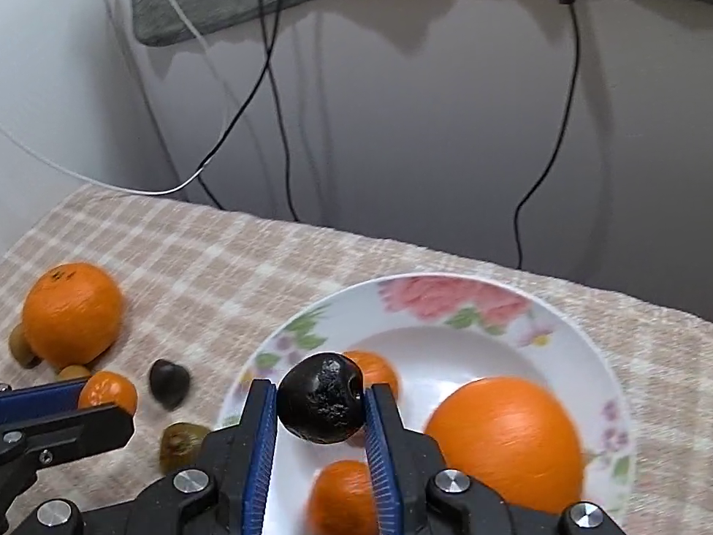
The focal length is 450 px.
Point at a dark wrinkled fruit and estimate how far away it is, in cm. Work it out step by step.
Pixel: (321, 408)
Opposite edges: (317, 353), (323, 444)
Apparent size = sqrt((323 - 317)**2 + (444 - 353)**2) = 91 px
Actual size ~ 2.5 cm
Distance = focal length * actual size / apparent size = 450 * 2.5 / 91 = 12.4 cm
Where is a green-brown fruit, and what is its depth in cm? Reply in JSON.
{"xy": [181, 444], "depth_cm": 19.0}
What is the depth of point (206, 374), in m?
0.253
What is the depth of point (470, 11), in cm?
28.9
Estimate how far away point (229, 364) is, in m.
0.255
